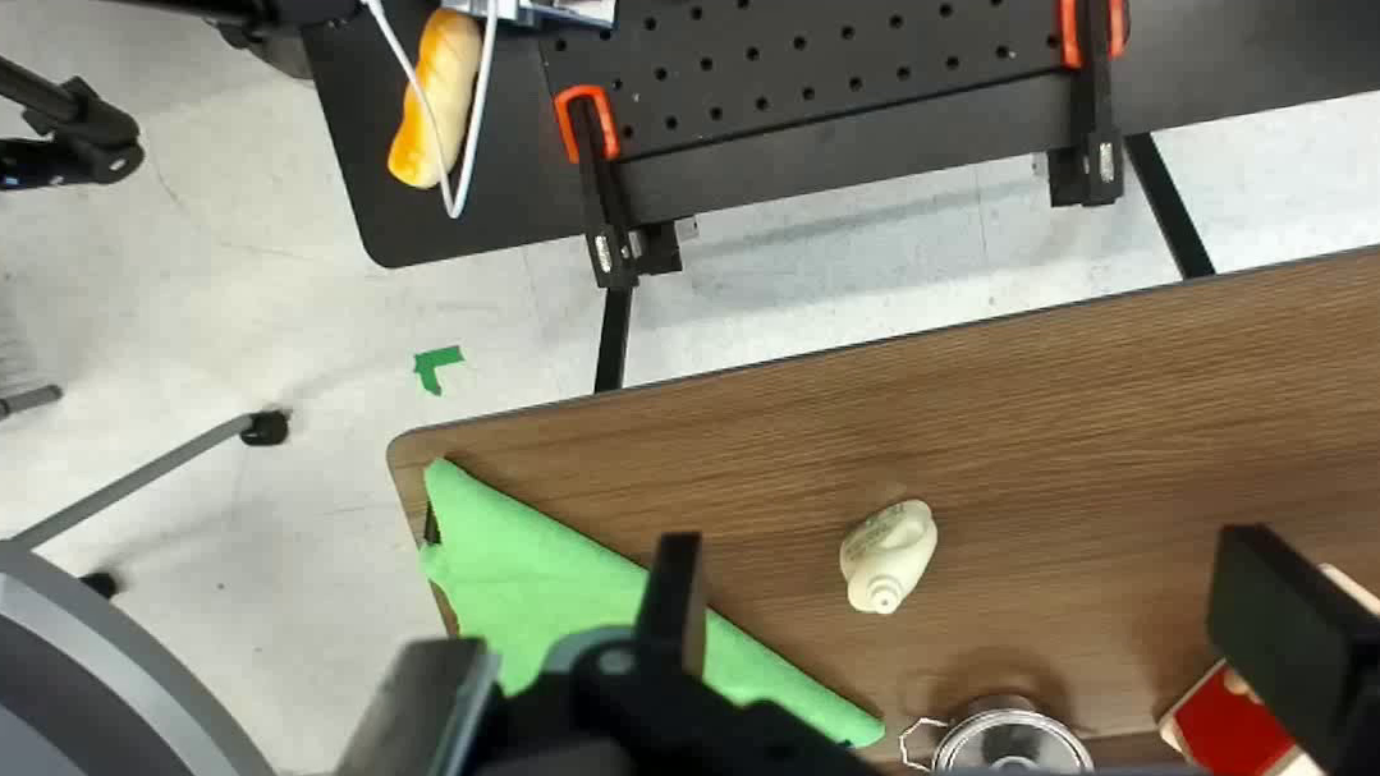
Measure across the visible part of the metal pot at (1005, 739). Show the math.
Actual size ≈ 11.3 cm
Opposite edges: (903, 732), (1075, 735)
Size in the image = √((1075 − 903)² + (735 − 732)²) = 172 px
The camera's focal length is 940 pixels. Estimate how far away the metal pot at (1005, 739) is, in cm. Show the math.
Distance from the camera = focal length × actual size / size in the image = 940 × 11.3 / 172 = 61.8 cm
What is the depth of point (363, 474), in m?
1.500
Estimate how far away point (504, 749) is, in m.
0.108
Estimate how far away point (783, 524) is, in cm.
59.6
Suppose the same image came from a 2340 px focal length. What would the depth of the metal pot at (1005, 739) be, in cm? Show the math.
Distance from the camera = focal length × actual size / size in the image = 2340 × 11.3 / 172 = 153.7 cm
